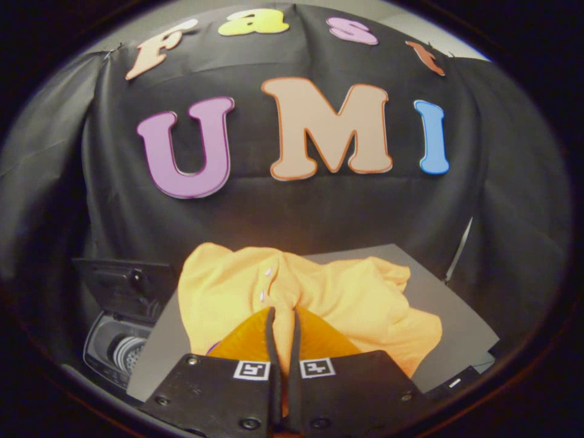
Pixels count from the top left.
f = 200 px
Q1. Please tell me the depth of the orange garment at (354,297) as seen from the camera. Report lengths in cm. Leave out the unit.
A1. 15.7

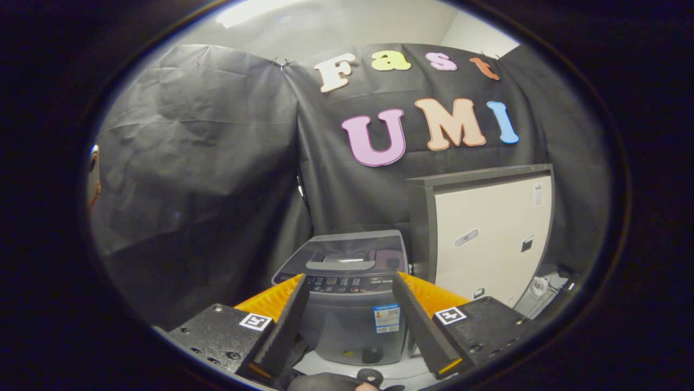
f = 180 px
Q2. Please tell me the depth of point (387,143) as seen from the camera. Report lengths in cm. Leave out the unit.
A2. 38.3

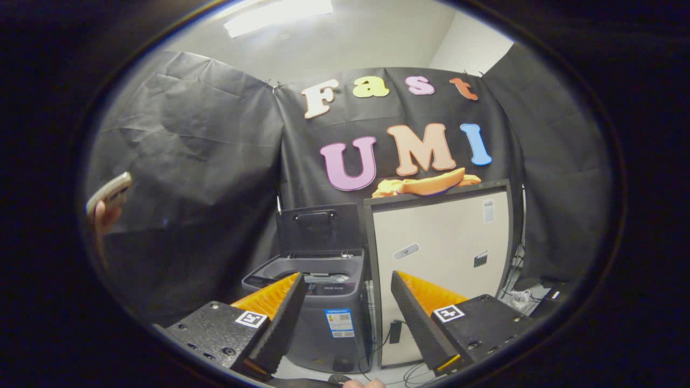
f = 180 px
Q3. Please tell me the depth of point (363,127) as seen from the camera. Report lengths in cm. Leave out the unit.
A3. 87.0

